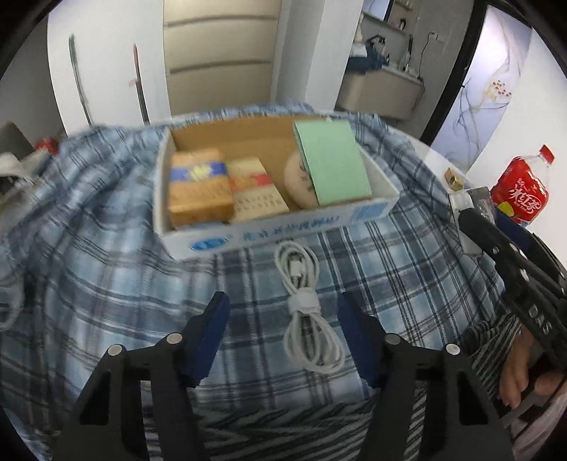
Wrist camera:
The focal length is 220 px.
Prompt: Pixel (382, 315) — depth? Reply in plain English.
Response: Maybe 0.174 m.

Prompt: Pixel (446, 126) — depth? Reply in plain English.
Response: Maybe 1.295 m.

Prompt: Pixel (425, 79) — depth? Reply in plain English.
Response: Maybe 1.174 m.

Prompt: Pixel (202, 271) — depth? Reply in plain English.
Response: Maybe 0.169 m.

Prompt: Pixel (269, 380) — depth? Reply in plain English.
Response: Maybe 0.135 m.

Prompt: Pixel (150, 261) — depth? Reply in plain English.
Response: Maybe 0.161 m.

Prompt: If I'm looking through this camera, how far away is pixel (412, 392)? Reply in plain English.
Response: Close to 0.045 m.

